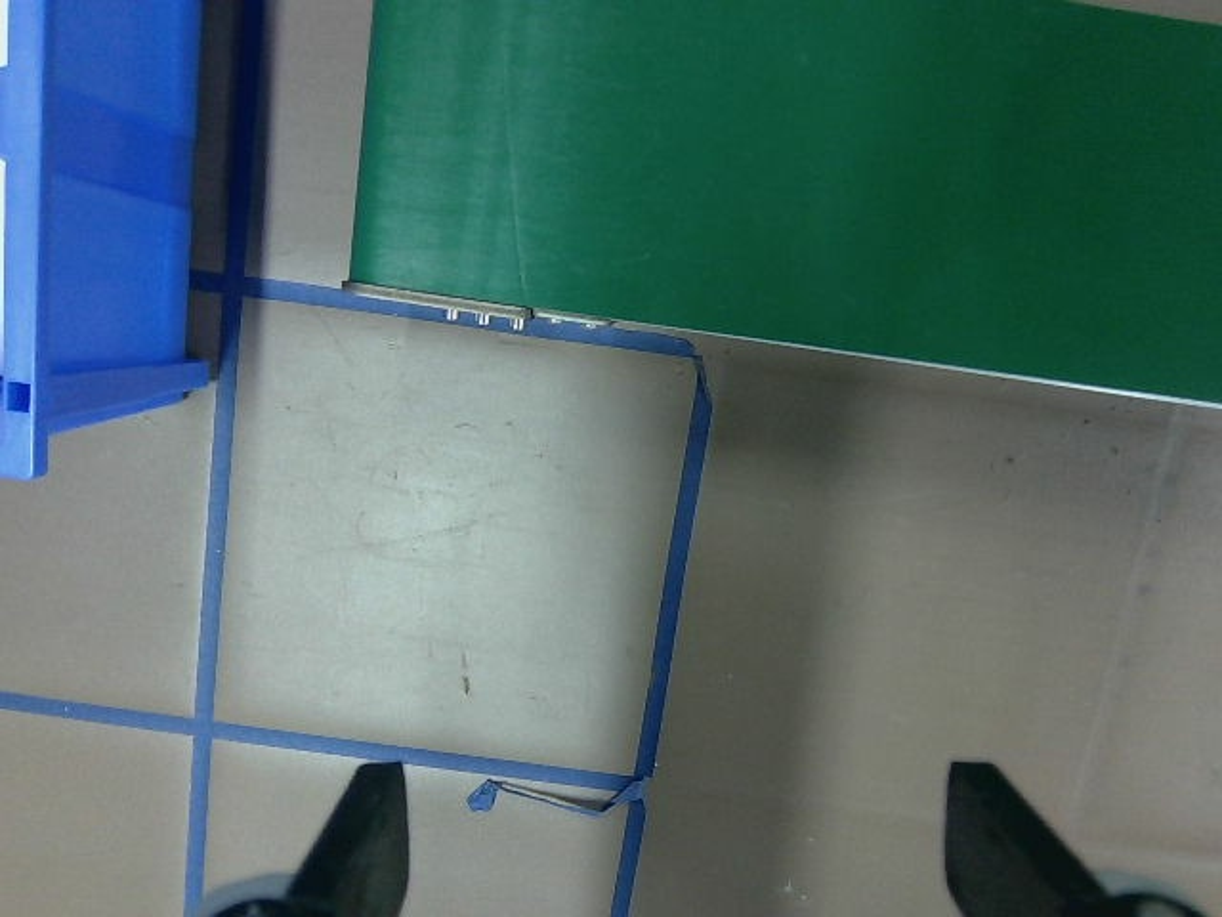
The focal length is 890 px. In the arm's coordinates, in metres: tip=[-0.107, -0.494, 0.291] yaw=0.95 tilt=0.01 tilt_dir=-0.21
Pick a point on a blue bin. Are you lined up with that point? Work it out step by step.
Blue bin: pixel (100, 75)
Where the gripper would land: (641, 501)
Gap right in the image: about -0.207 m
Gap up in the image: about 0.186 m
Image right, in the arm's axes = (cos(yaw), sin(yaw)) = (cos(0.95), sin(0.95)) = (0.582, 0.813)
Image up, in the arm's axes = (-sin(yaw), cos(yaw)) = (-0.813, 0.582)
Move = gap right * image right + gap up * image up = -0.207 * (0.582, 0.813) + 0.186 * (-0.813, 0.582) = (-0.272, -0.060) m
Goal = tip + move = (-0.107, -0.494) + (-0.272, -0.060) = (-0.379, -0.554) m
Distance to move = sqrt((-0.272)^2 + (-0.060)^2) = 0.279 m
Lined up (within 0.02 m)? 0.279 >= 0.02, so no
